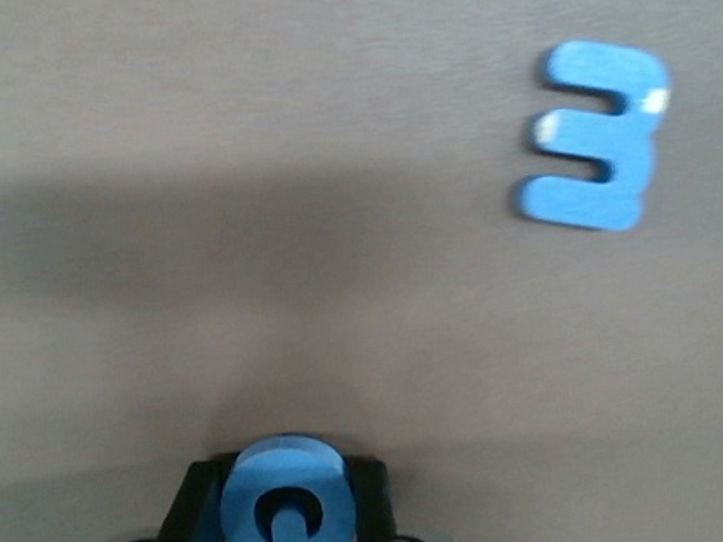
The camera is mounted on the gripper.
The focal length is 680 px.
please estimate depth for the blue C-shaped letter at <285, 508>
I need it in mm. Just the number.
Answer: 147
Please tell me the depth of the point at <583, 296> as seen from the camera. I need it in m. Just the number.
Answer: 0.151
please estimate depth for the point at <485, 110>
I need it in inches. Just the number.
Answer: 5.6
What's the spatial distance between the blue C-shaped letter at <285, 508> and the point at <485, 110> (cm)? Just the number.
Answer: 9.6
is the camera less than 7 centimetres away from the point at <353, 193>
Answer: no
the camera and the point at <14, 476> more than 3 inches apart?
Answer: yes
